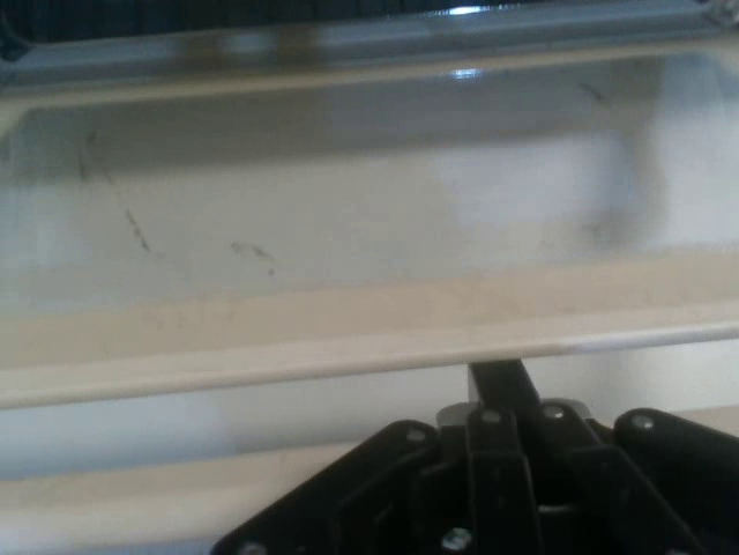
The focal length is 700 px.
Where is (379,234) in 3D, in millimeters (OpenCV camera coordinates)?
(5, -24, 386)

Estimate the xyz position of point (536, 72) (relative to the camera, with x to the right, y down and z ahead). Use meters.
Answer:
(0.097, -0.120, 0.413)

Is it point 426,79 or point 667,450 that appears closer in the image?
point 667,450

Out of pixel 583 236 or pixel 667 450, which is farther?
pixel 583 236

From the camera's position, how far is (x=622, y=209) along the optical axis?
15.36 inches

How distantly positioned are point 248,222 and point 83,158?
10.2 centimetres

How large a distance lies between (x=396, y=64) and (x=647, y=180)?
156 millimetres

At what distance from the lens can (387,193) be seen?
39.2 centimetres

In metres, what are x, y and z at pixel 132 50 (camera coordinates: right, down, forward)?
(-0.125, -0.119, 0.372)

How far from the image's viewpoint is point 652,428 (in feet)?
0.434

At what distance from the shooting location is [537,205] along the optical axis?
0.391 meters

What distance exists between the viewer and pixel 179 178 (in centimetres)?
39.5

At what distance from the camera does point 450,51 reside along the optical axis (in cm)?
40.0

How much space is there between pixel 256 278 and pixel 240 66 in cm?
12.0

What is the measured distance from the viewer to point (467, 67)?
40.9cm

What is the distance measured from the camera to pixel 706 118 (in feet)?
1.329

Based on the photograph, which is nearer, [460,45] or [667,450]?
[667,450]

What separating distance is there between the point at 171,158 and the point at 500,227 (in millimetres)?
189

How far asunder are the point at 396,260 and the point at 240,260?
0.280 feet

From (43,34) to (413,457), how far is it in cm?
33.6

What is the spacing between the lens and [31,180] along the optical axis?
0.394 metres
